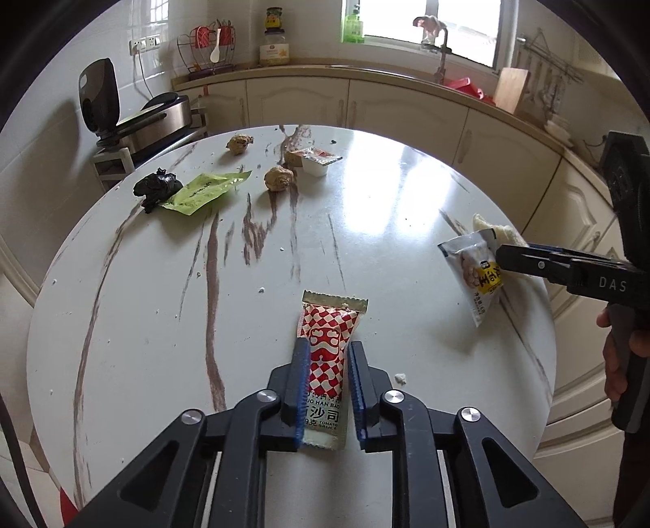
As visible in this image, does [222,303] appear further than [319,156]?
No

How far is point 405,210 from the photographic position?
0.248m

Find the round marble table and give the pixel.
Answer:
(386, 195)

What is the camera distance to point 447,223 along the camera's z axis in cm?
23.9

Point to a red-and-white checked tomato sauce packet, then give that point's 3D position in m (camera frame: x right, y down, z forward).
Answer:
(328,345), at (0.003, 0.032, 0.136)

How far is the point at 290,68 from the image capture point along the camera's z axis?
2.305ft

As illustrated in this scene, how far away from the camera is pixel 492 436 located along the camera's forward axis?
0.054 metres

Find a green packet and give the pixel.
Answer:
(205, 191)

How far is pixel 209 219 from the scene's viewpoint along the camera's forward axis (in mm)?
236

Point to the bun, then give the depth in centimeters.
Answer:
(502, 234), 15.0 centimeters

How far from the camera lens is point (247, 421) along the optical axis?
2.64 inches

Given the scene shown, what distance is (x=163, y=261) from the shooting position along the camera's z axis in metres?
0.200

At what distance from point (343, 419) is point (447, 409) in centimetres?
6.5

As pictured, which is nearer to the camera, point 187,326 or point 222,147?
point 187,326

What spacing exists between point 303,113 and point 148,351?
3.269 feet

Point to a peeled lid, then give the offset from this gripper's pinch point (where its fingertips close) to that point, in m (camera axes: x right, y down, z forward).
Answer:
(317, 163), offset (-0.006, -0.175, 0.142)

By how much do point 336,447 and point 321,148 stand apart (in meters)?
0.371

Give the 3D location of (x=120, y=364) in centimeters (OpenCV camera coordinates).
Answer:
(-14.6, 5.7, 13.8)

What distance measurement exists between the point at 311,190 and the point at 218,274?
5.55 inches

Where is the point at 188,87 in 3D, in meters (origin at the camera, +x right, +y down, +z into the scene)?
(-0.628, -0.929, 0.814)

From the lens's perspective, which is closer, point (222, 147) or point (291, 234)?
point (291, 234)

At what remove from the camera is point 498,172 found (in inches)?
29.12

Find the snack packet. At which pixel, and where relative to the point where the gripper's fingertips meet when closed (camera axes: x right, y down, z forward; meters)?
(473, 272), offset (0.105, -0.044, 0.026)
